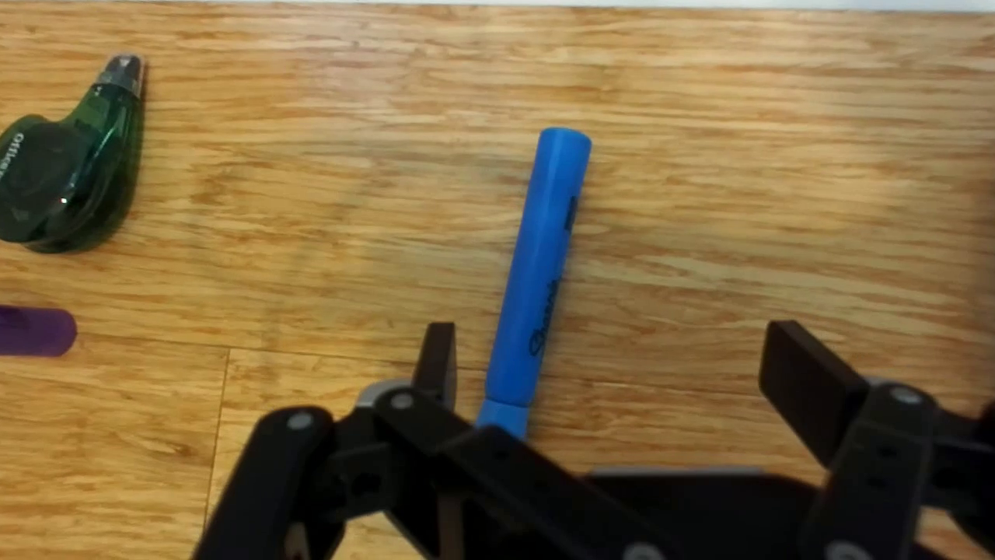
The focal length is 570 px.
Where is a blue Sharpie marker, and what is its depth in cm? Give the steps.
Position in the image: (535, 272)
Opposite edges: (509, 275), (558, 286)
Apparent size = √((558 - 509)² + (286 - 275)²) = 50 px
Physical size ≈ 1.6 cm
Distance from the camera = focal length × physical size / apparent size = 570 × 1.6 / 50 = 18.2 cm
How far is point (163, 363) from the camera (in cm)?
21.4
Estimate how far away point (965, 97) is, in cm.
19.2
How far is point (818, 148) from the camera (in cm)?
19.6
